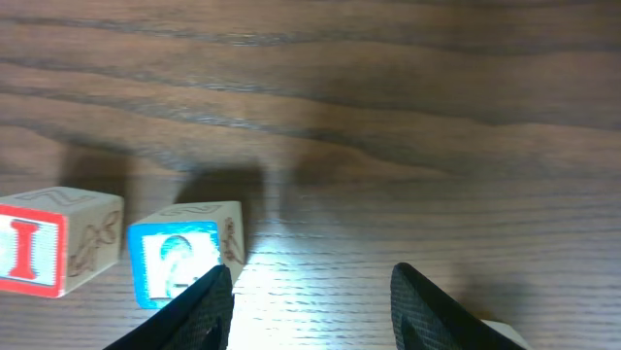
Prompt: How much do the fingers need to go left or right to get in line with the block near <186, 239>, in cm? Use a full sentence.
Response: The side-to-side move that centers the gripper on the block near <186, 239> is 4.0cm to the left.

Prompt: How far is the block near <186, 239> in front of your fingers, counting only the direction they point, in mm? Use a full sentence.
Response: The forward offset of the block near <186, 239> from the gripper's fingertips along the tool axis is 13mm.

